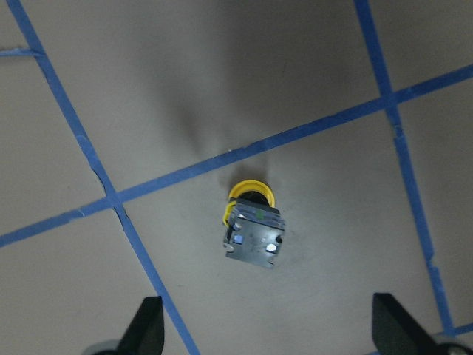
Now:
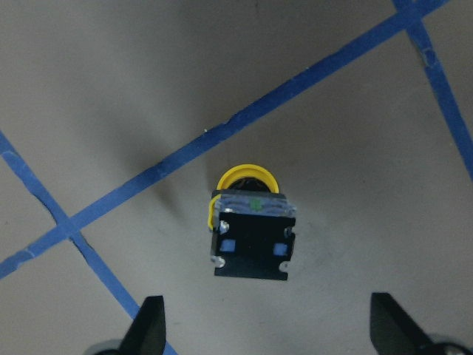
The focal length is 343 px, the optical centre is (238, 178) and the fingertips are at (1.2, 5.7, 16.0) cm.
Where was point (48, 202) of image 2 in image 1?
[103, 178]
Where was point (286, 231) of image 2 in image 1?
[277, 237]
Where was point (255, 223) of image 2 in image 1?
[258, 228]
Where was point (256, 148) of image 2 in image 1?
[263, 170]
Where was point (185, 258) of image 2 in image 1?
[197, 238]
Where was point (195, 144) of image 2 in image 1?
[220, 158]
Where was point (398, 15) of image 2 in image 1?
[381, 99]
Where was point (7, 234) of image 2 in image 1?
[66, 196]
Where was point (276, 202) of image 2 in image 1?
[273, 215]
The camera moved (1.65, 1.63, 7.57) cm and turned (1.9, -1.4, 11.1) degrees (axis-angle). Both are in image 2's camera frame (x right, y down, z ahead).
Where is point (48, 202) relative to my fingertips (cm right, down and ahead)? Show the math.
In image 1: (103, 178)
Lens distortion: small
Without the rotation = (103, 178) rotated by (-1.9, 1.4, -11.1) degrees = (116, 214)
Disparity in x = 116 - 48 = 68 px
Pixels from centre = 116 - 238 = -122 px
Depth = (focal length * move right - pixels from centre * move ahead) / disparity = (343 * 1.65 - (-122) * 7.57) / 68 = (565.95 - (-923.54)) / 68 = 1489.49 / 68 = 21.9 cm
Right of the camera = (x - centre x) * depth / focal length = (48 - 238) * 21.9 / 343 = -12.1 cm
Down from the camera = (y - centre y) * depth / focal length = (202 - 178) * 21.9 / 343 = 1.5 cm
From the fingertips = (right, down, depth) - fingertips = (-12.1, 1.5, 21.9) - (1.2, 5.7, 16.0) = (-13.3, -4.2, 5.9) cm
Between the fingers? no
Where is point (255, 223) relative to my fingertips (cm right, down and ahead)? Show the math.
In image 1: (258, 228)
Lens distortion: small, but the point shifts too little to triangulate reliably
Depth by eye ≈ 14.4 cm
Right of the camera = (x - centre x) * depth / focal length = (255 - 238) * 14.4 / 343 = 0.7 cm
Down from the camera = (y - centre y) * depth / focal length = (223 - 178) * 14.4 / 343 = 1.9 cm
From the fingertips = (right, down, depth) - fingertips = (0.7, 1.9, 14.4) - (1.2, 5.7, 16.0) = (-0.5, -3.8, -1.6) cm
Between the fingers? no
